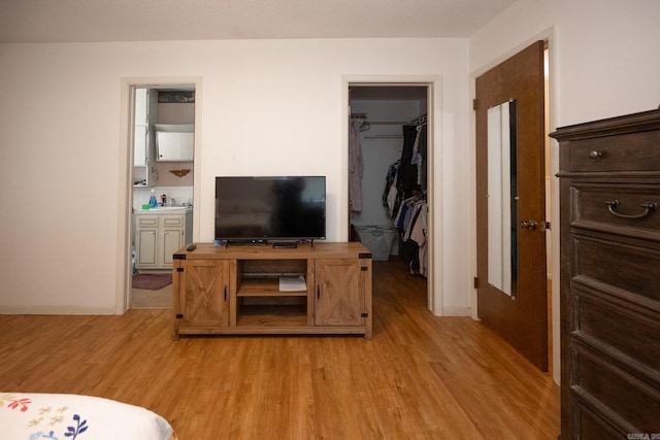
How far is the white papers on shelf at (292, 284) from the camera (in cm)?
258.6
